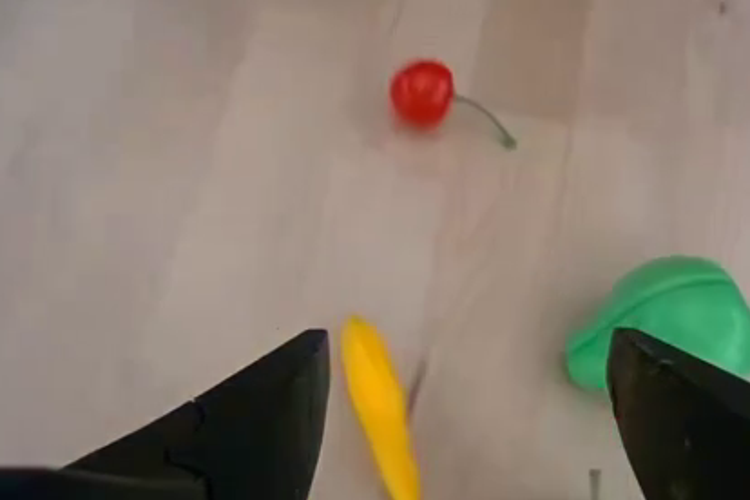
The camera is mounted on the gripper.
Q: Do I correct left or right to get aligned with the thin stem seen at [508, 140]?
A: right
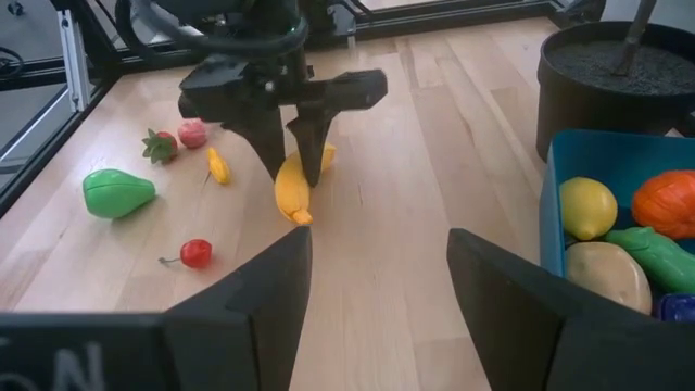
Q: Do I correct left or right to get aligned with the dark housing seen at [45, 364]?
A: left
